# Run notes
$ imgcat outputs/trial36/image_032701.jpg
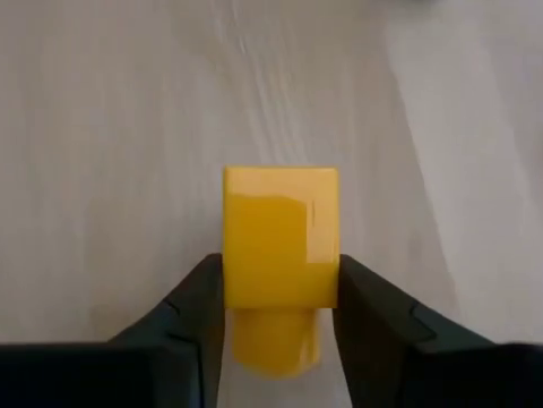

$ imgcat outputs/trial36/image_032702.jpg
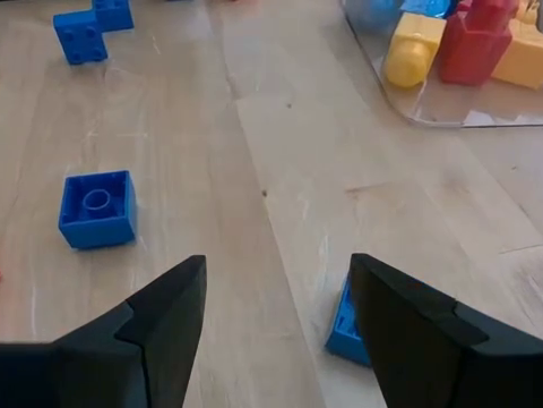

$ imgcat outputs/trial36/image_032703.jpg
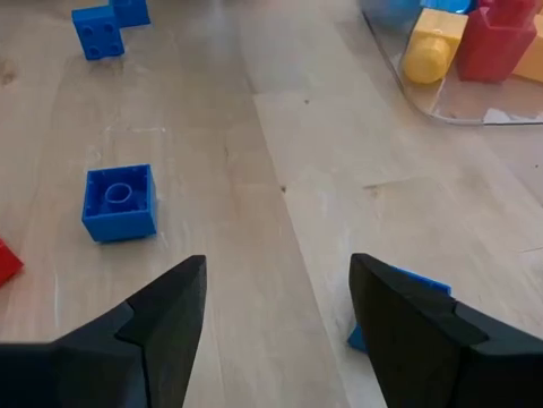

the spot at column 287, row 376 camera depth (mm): 149
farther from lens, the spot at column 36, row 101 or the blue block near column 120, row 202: spot at column 36, row 101
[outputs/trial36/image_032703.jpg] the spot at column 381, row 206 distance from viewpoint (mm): 208
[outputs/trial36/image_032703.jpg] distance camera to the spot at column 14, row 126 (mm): 235
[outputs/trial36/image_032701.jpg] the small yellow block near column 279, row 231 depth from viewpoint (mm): 97
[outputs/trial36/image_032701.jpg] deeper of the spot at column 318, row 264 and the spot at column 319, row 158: spot at column 319, row 158
